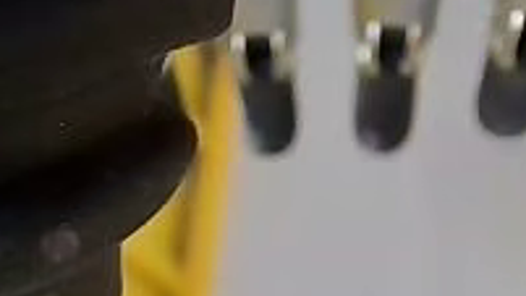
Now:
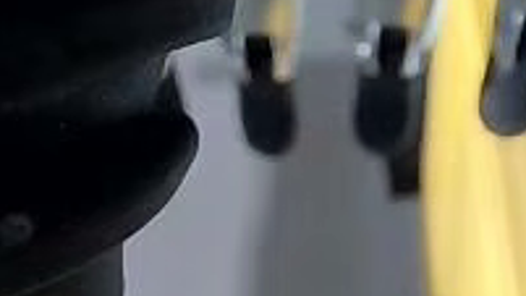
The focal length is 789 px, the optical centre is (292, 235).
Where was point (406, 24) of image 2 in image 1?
on the gripper
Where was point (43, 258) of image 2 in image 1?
on the gripper
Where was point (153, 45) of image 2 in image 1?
on the gripper
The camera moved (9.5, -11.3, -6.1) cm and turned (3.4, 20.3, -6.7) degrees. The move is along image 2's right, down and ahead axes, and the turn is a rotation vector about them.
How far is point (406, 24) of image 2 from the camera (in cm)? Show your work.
Same point in image 1: it moves with the camera, so can't triangulate
Depth by eye ~ 15.8 cm
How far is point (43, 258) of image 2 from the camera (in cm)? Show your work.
Same point in image 1: it moves with the camera, so can't triangulate
Depth by eye ~ 6.0 cm
